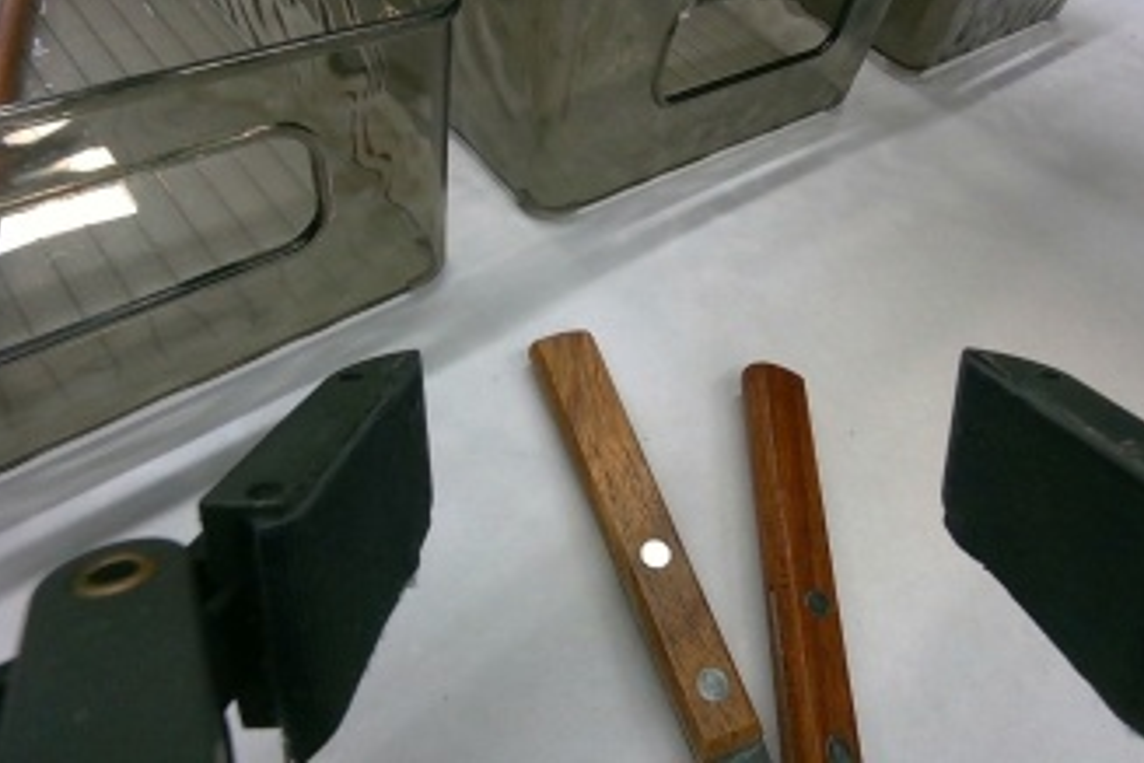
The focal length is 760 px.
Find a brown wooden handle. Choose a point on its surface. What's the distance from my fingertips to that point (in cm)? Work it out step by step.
Where the fingertips would meet: pixel (698, 387), depth: about 11.2 cm
Brown wooden handle: pixel (813, 684), depth: about 14.1 cm
Forward = object depth - fingertip depth = 14.1 - 11.2 = 2.9 cm
Right of the fingertips: about 2.4 cm
Down from the fingertips: about 5.8 cm
Distance = sqrt(forward^2 + right^2 + down^2) = sqrt(2.9^2 + 2.4^2 + 5.8^2) = 6.9 cm
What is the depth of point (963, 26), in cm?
31.4
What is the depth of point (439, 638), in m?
0.145
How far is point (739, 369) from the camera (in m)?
0.201
